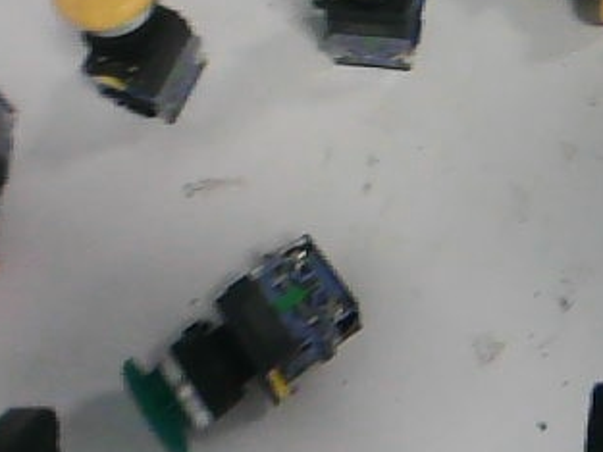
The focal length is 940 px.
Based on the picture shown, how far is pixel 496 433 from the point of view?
0.32 m

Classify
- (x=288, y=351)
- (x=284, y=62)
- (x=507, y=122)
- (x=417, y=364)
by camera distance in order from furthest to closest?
(x=284, y=62), (x=507, y=122), (x=417, y=364), (x=288, y=351)

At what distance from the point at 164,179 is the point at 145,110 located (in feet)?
0.10

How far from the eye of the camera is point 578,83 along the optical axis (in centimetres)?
35.9

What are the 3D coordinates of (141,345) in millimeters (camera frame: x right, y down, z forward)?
(-58, 43, 355)

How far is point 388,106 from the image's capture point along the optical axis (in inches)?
14.60

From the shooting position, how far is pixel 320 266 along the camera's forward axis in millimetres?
316

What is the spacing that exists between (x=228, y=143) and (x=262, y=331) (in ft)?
0.33

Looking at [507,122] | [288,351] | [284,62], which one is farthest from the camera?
[284,62]

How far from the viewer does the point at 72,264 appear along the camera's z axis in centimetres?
37.0

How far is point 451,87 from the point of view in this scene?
36.9 cm

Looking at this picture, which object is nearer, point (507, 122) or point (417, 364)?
point (417, 364)

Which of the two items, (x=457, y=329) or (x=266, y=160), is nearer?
(x=457, y=329)

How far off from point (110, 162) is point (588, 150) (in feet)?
0.61

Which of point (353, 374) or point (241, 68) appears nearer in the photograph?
point (353, 374)

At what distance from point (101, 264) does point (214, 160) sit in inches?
2.31

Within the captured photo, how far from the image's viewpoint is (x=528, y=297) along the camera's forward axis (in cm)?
33.6

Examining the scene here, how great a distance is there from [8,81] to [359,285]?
0.577 feet

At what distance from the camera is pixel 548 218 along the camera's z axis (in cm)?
34.4

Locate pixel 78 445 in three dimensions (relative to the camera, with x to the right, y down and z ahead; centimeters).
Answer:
(-7.8, 7.6, 34.4)

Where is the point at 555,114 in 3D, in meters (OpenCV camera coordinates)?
(0.098, -0.043, 0.356)

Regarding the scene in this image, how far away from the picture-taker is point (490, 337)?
33.4cm

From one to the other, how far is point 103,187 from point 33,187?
0.093 feet
